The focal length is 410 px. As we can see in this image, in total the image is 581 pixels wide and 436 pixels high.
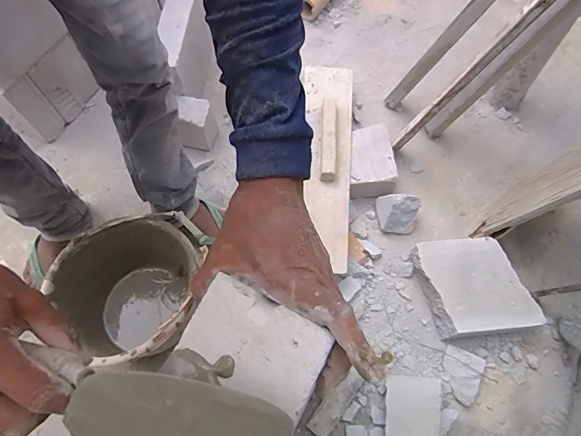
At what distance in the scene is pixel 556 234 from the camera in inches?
37.09

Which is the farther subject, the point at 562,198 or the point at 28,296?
the point at 562,198

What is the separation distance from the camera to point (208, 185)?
1027 mm

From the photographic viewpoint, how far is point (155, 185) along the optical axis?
0.82 metres

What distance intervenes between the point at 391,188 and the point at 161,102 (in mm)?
546

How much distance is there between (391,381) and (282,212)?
586 millimetres

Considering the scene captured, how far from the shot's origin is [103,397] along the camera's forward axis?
0.786 feet

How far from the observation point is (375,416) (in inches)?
31.30

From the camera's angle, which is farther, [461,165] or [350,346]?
[461,165]

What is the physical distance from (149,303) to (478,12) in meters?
0.88

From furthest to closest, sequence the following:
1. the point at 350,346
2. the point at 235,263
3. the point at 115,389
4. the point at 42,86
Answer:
the point at 42,86 → the point at 235,263 → the point at 350,346 → the point at 115,389

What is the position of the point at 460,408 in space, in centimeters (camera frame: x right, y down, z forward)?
(33.2, 37.2, 80.3)

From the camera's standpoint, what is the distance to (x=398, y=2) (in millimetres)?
1286

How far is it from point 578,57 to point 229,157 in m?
1.01

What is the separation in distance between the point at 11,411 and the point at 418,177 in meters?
0.95

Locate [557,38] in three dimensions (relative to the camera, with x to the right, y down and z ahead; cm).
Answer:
(58.0, -39.1, 89.5)

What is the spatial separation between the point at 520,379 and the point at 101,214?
1.00 m

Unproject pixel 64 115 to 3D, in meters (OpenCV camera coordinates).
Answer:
(-0.593, -0.269, 1.081)

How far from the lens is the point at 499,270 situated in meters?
0.84

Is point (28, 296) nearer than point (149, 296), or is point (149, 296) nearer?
point (28, 296)

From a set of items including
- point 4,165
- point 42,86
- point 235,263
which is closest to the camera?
point 235,263

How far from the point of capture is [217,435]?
24.9 centimetres

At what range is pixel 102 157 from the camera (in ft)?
3.65
